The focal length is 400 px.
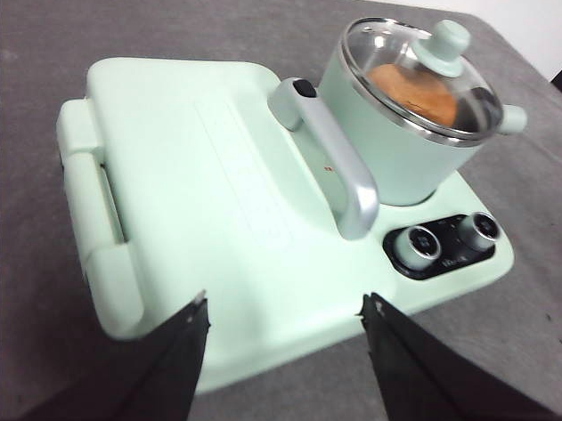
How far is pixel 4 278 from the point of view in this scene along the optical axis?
28.0cm

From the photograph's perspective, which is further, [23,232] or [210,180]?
[23,232]

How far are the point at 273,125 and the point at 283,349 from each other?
0.589 feet

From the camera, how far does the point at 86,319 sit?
11.08 inches

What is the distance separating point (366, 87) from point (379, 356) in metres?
0.246

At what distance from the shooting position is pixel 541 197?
57.4cm

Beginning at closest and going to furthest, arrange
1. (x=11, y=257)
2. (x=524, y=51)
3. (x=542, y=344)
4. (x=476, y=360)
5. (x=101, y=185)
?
(x=101, y=185)
(x=11, y=257)
(x=476, y=360)
(x=542, y=344)
(x=524, y=51)

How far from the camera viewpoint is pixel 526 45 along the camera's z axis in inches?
45.63

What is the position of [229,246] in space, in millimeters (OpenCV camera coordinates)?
(-32, 22, 250)

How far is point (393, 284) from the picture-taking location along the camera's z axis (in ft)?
0.907

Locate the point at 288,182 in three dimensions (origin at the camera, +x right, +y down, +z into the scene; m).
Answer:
(0.005, -0.020, 0.296)

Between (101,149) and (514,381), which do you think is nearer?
(101,149)

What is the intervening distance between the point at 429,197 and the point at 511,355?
0.170 metres

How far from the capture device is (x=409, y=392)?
0.288ft

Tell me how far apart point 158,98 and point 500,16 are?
1.022 meters

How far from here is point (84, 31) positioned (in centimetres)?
46.1

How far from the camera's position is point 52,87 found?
39.6 centimetres

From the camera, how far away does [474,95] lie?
0.374 metres

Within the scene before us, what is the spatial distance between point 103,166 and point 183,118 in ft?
0.220

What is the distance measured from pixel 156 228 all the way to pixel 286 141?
13.0 centimetres

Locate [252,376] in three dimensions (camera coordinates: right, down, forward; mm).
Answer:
(-21, 122, 297)

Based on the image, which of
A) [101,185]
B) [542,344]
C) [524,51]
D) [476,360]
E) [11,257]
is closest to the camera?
[101,185]

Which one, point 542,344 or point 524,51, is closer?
point 542,344
